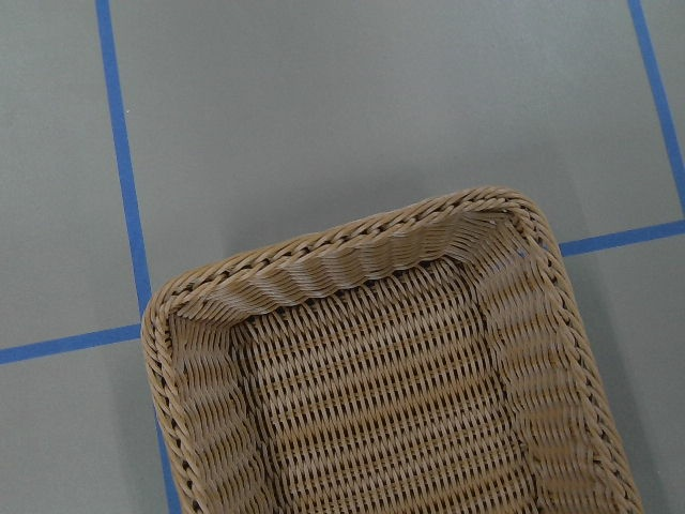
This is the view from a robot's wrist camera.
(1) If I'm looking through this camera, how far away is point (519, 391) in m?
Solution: 0.33 metres
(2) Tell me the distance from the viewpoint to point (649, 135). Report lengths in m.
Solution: 0.37 metres
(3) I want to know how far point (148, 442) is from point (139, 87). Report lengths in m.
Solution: 0.26 metres
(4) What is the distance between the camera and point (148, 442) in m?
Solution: 0.34 metres
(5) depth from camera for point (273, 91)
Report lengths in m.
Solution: 0.37 metres
